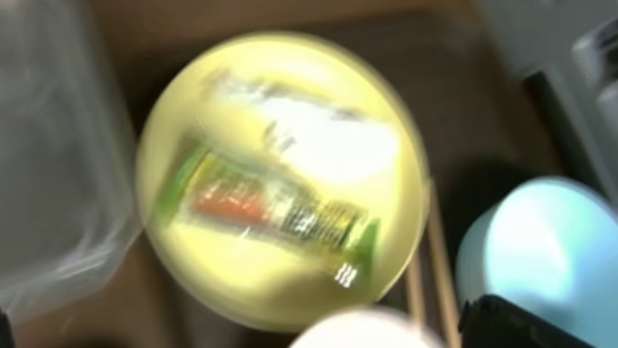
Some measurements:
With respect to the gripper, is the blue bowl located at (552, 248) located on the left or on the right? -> right
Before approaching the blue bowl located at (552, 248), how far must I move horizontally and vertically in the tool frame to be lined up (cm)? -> 22.6 right / 15.4 down
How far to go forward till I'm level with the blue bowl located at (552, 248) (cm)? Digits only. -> 22.3
